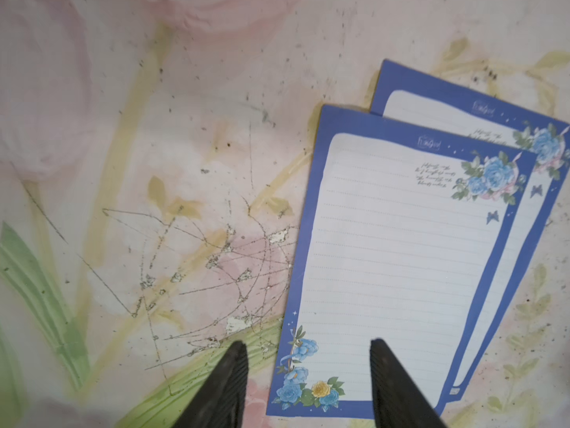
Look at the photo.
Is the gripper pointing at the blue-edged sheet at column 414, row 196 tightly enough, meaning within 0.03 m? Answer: No.
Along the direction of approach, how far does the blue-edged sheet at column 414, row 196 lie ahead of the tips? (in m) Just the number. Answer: 0.115
